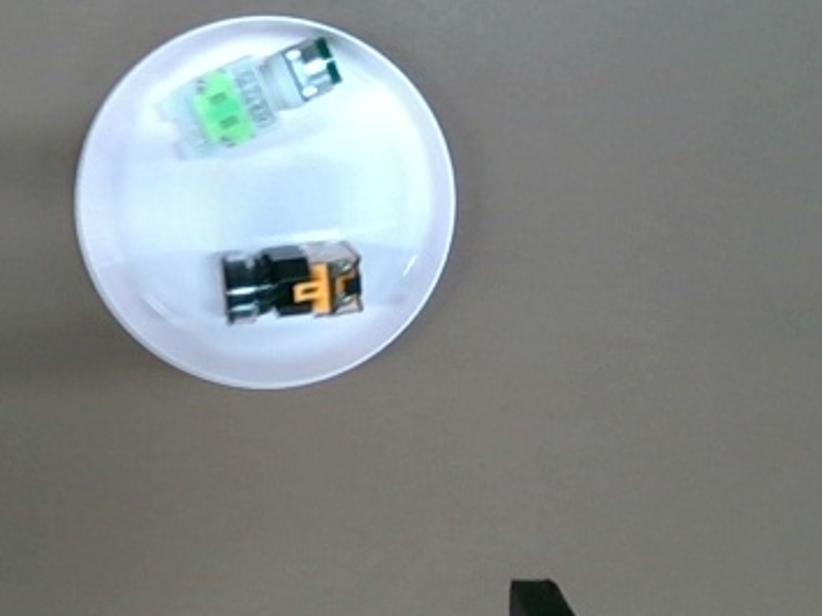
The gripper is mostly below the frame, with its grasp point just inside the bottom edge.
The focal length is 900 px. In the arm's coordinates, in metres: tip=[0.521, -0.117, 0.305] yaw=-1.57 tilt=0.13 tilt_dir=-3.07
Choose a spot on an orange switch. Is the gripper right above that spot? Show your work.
Orange switch: pixel (290, 283)
Where the gripper would land: (270, 251)
Offset right in the picture ≈ 0.010 m
Offset up in the picture ≈ -0.011 m
Picture right, in the arm's axes = (cos(yaw), sin(yaw)) = (cos(-1.57), sin(-1.57)) = (0.001, -1.000)
Picture up, in the arm's axes = (-sin(yaw), cos(yaw)) = (1.000, 0.001)
Move = offset right × picture right + offset up × picture up = 0.010 × (0.001, -1.000) + (-0.011) × (1.000, 0.001) = (-0.011, -0.010) m
New position = tip + move = (0.521, -0.117) + (-0.011, -0.010) = (0.510, -0.127) m
Length of the move = √((-0.011)² + (-0.010)²) = 0.015 m
Lined up (within 0.02 m)? 0.015 < 0.02, so yes
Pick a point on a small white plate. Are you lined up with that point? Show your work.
Small white plate: pixel (137, 211)
Where the gripper would land: (270, 251)
Offset right in the picture ≈ -0.066 m
Offset up in the picture ≈ 0.018 m
Picture right, in the arm's axes = (cos(yaw), sin(yaw)) = (cos(-1.57), sin(-1.57)) = (0.001, -1.000)
Picture up, in the arm's axes = (-sin(yaw), cos(yaw)) = (1.000, 0.001)
Move = offset right × picture right + offset up × picture up = -0.066 × (0.001, -1.000) + 0.018 × (1.000, 0.001) = (0.018, 0.066) m
New position = tip + move = (0.521, -0.117) + (0.018, 0.066) = (0.539, -0.051) m
Length of the move = √(0.018² + 0.066²) = 0.068 m
Lined up (within 0.02 m)? 0.068 ≥ 0.02, so no
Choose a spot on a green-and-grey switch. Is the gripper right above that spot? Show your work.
Green-and-grey switch: pixel (248, 100)
Where the gripper would land: (270, 251)
Offset right in the picture ≈ -0.008 m
Offset up in the picture ≈ 0.074 m
Picture right, in the arm's axes = (cos(yaw), sin(yaw)) = (cos(-1.57), sin(-1.57)) = (0.001, -1.000)
Picture up, in the arm's axes = (-sin(yaw), cos(yaw)) = (1.000, 0.001)
Move = offset right × picture right + offset up × picture up = -0.008 × (0.001, -1.000) + 0.074 × (1.000, 0.001) = (0.074, 0.008) m
New position = tip + move = (0.521, -0.117) + (0.074, 0.008) = (0.595, -0.109) m
Length of the move = √(0.074² + 0.008²) = 0.074 m
Lined up (within 0.02 m)? 0.074 ≥ 0.02, so no
